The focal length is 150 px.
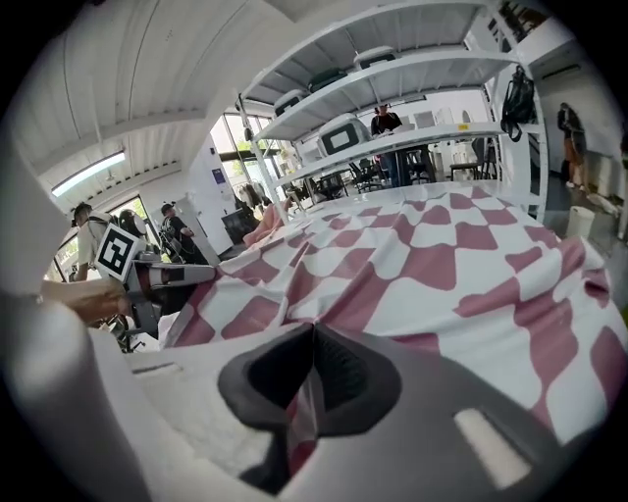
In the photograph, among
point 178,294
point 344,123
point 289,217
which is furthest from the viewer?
point 289,217

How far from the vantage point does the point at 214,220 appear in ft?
11.605

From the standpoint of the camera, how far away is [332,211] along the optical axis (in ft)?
3.846

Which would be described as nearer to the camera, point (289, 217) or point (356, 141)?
point (356, 141)

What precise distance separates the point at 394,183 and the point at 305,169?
78.00 inches

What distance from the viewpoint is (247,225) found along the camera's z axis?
4.244 metres

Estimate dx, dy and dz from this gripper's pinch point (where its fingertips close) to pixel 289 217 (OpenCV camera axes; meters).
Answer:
(-0.239, -0.411, 1.410)

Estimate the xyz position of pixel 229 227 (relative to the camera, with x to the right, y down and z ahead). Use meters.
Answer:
(-2.331, -0.647, 3.753)

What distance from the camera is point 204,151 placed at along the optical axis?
3285mm

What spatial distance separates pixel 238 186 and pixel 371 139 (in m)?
4.736

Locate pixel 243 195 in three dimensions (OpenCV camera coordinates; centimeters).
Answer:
(-227.2, -182.2, 441.4)

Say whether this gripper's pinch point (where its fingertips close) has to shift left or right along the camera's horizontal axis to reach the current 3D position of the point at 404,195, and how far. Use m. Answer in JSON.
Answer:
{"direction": "right", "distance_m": 0.684}

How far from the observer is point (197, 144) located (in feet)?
7.327

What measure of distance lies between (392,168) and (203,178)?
15.070ft

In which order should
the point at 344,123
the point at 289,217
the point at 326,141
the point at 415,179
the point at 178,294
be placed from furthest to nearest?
1. the point at 415,179
2. the point at 289,217
3. the point at 326,141
4. the point at 344,123
5. the point at 178,294

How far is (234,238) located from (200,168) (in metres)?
2.280

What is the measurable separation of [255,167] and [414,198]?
228.72 inches

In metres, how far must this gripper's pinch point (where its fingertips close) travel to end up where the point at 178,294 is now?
0.221

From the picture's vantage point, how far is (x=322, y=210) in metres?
1.300

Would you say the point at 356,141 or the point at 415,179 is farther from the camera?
the point at 415,179

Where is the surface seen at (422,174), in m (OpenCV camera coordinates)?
(2.552, -1.816, 2.785)

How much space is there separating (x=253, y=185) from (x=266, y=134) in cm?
422.9

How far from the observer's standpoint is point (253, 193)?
4.584 m

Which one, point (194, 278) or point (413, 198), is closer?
point (194, 278)

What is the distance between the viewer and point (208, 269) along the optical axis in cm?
21.8

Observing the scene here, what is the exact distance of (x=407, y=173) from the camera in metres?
1.877
